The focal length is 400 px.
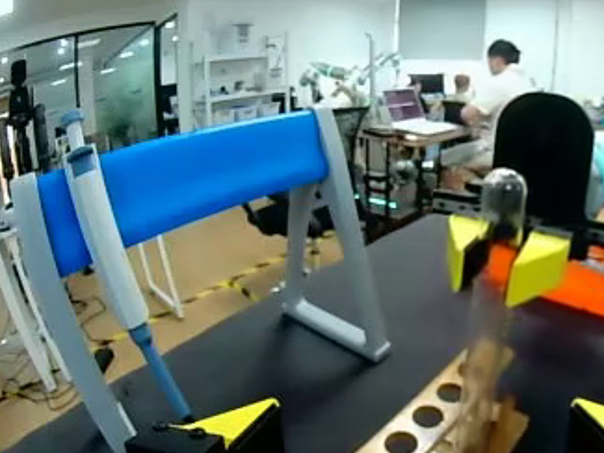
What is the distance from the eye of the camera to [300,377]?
41.3 cm

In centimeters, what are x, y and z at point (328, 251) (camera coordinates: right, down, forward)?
(16.6, 16.0, 251.8)

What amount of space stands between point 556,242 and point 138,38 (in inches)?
241.05

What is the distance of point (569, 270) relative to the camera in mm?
432

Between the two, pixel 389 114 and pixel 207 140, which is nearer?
pixel 207 140

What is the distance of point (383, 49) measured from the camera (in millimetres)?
5824

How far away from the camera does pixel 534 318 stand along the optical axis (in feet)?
1.45

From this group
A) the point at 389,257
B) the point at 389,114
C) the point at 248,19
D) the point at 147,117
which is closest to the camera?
the point at 389,257

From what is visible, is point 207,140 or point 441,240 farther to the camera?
point 441,240

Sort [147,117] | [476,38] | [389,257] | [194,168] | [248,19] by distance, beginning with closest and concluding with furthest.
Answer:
1. [194,168]
2. [389,257]
3. [248,19]
4. [476,38]
5. [147,117]

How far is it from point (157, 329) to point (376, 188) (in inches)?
64.83

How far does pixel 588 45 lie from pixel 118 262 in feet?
17.55

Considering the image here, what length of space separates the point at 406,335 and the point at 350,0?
594.3cm

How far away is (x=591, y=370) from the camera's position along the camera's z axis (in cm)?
33.2

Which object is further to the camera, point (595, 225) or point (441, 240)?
point (441, 240)

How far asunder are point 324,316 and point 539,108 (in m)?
0.36

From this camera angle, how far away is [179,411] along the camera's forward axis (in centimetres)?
26.5

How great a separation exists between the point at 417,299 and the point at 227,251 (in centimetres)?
229.2

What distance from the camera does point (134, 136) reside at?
17.649 ft

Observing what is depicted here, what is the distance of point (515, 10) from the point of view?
427.5 centimetres

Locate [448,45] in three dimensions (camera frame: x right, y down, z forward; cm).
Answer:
(200.7, -278.5, 521.1)

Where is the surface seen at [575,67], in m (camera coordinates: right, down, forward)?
(3.217, -2.135, 3.797)

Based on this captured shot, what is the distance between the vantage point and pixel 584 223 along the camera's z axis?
20.0cm
